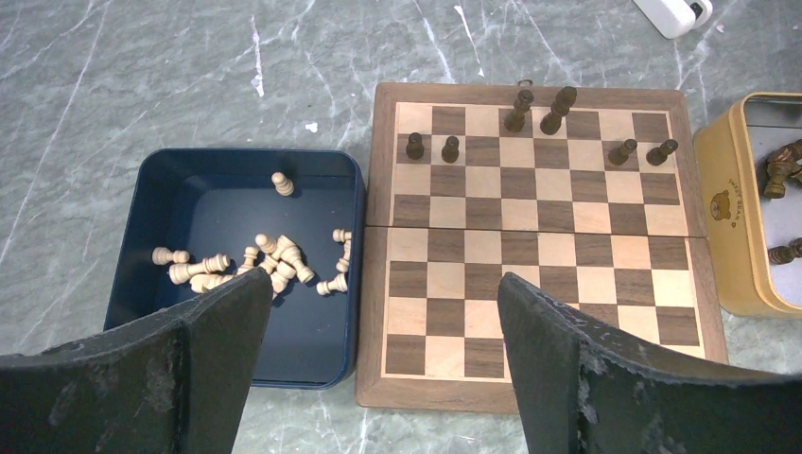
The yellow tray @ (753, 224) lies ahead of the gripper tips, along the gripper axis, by 0.124 m.
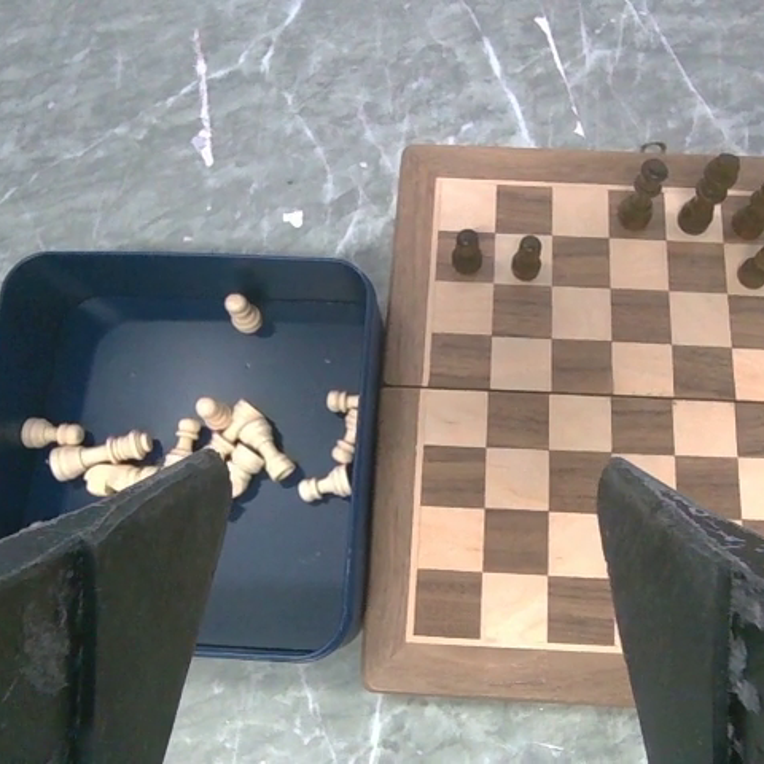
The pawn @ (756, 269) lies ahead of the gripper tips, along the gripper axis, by 0.188 m.
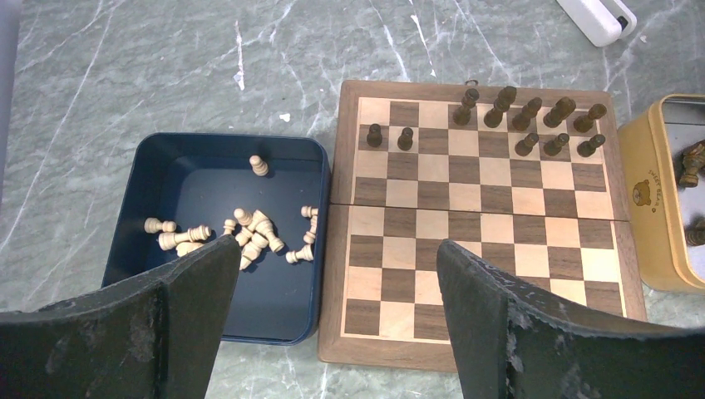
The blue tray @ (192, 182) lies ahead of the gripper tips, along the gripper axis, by 0.180 m.
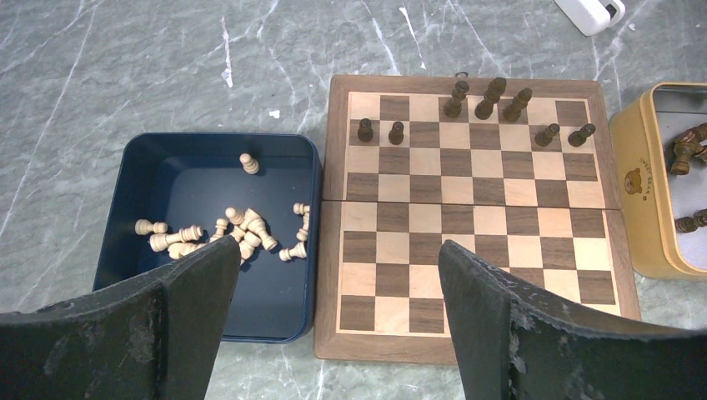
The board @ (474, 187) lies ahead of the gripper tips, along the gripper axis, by 0.153 m.
